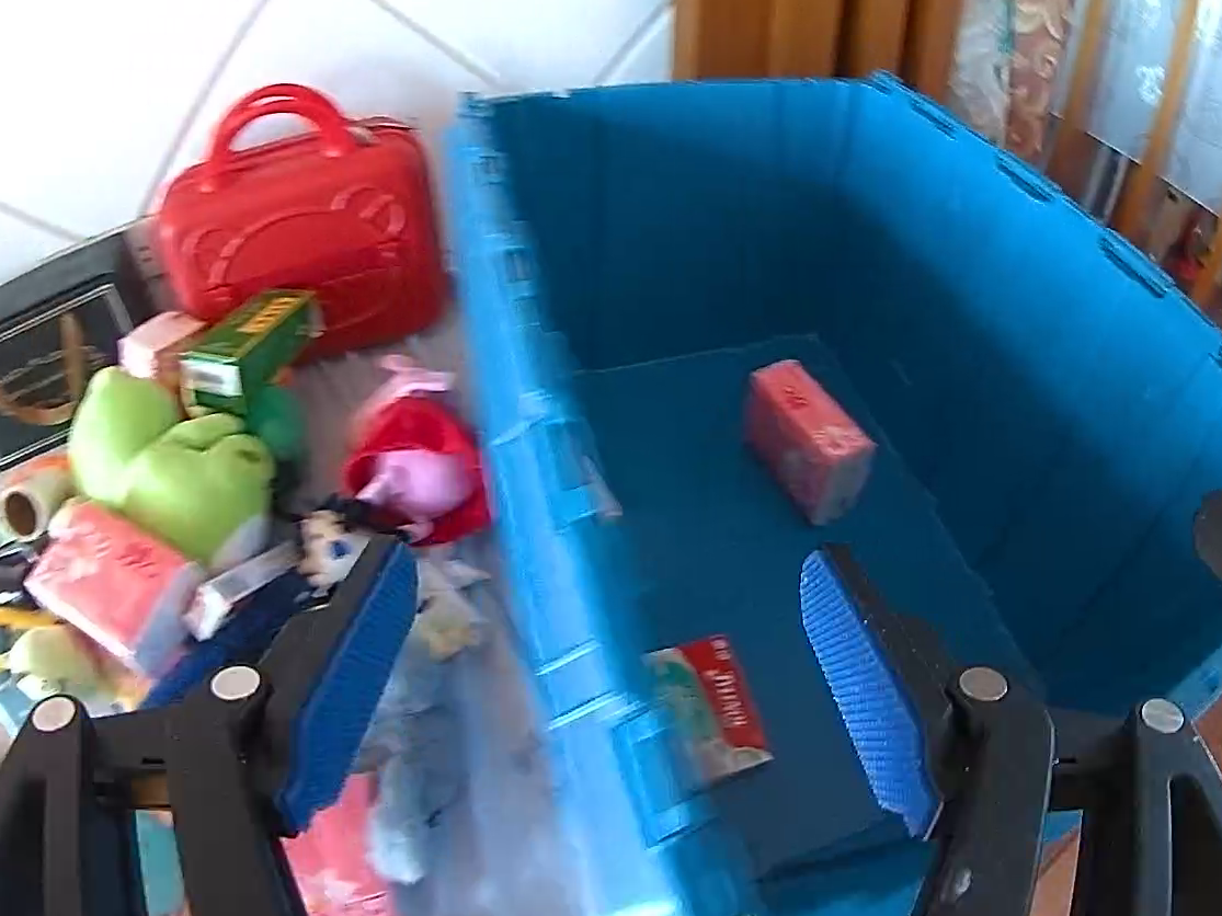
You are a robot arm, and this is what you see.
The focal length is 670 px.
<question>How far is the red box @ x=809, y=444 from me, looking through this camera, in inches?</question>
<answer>20.0</answer>
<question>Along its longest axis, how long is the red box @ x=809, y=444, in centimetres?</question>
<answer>14.0</answer>
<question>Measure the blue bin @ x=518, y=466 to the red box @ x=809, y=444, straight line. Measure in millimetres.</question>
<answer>333</answer>
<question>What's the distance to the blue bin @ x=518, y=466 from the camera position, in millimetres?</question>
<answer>236</answer>
